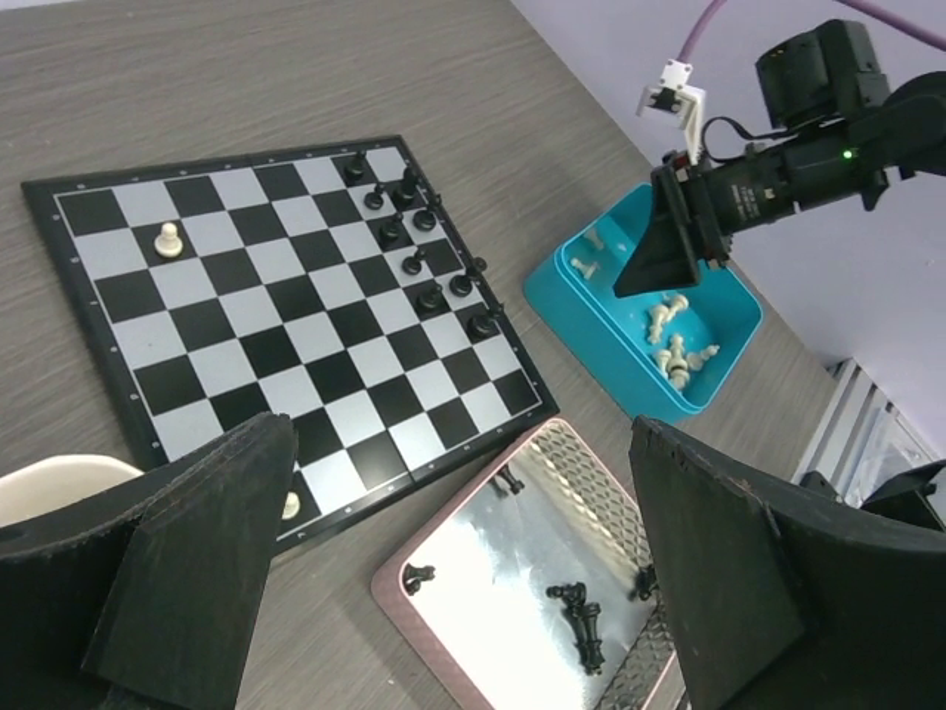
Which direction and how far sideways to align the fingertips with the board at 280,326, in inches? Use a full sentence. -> The lateral move that lines the hand up with the board at 280,326 is 5.0 in left.
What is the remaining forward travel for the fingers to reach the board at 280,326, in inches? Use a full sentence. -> Along the gripper's pointing direction, the board at 280,326 lies ahead of the fingertips by 7.3 in.
